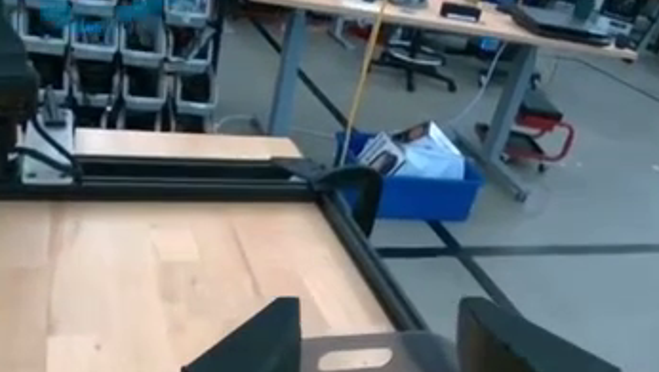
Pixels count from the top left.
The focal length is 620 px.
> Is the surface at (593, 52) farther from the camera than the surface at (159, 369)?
yes
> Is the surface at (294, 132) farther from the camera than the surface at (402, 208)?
yes
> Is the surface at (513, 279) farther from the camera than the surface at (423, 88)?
no
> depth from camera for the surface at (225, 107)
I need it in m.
3.18 meters
